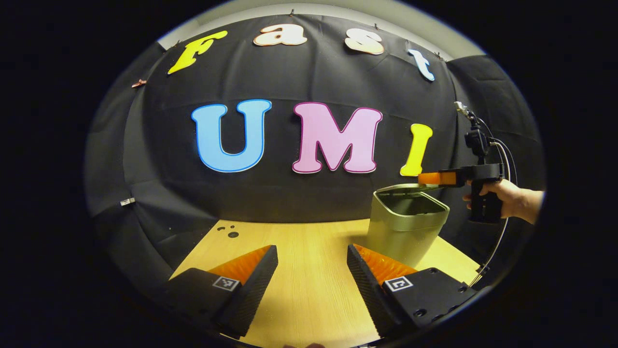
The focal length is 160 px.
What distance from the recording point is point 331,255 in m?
0.51

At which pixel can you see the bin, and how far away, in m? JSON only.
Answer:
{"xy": [403, 236], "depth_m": 0.306}

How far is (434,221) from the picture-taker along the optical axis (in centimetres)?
28.1

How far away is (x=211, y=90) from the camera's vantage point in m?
0.41

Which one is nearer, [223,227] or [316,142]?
[316,142]

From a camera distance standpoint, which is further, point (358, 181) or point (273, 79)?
point (358, 181)

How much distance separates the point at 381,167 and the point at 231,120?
2.028 feet

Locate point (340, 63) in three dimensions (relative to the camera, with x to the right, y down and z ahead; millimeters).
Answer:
(118, -511, 434)

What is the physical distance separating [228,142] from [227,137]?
2.3 cm

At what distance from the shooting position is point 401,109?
19.62 inches

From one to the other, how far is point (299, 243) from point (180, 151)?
0.68 metres

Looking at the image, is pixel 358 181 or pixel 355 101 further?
pixel 358 181

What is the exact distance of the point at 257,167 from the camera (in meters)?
0.56

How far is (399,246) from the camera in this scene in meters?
0.32

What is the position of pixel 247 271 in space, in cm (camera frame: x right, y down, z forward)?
(-4.6, 7.7, 8.8)

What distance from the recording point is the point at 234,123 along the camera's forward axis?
1.570 ft

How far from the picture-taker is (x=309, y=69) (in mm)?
436
